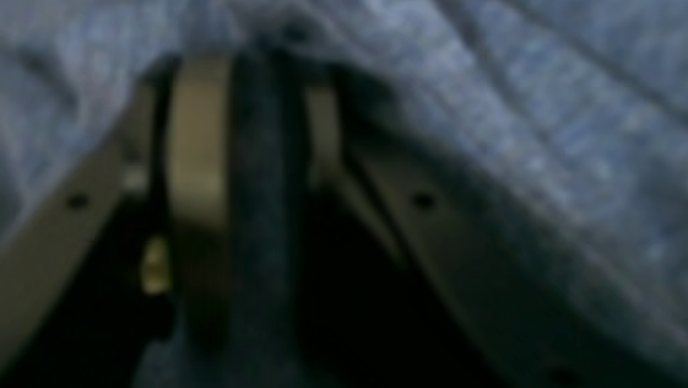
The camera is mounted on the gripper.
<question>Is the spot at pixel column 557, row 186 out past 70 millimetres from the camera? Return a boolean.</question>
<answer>True</answer>
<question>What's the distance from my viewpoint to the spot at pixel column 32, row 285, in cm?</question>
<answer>6.5 centimetres.</answer>
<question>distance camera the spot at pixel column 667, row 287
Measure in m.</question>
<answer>0.091 metres.</answer>
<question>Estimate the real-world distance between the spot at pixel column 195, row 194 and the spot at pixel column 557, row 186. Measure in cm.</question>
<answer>4.8 centimetres.</answer>
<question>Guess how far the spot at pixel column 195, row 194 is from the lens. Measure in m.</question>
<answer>0.088 metres.</answer>
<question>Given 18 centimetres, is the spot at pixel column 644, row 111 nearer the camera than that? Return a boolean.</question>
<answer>True</answer>
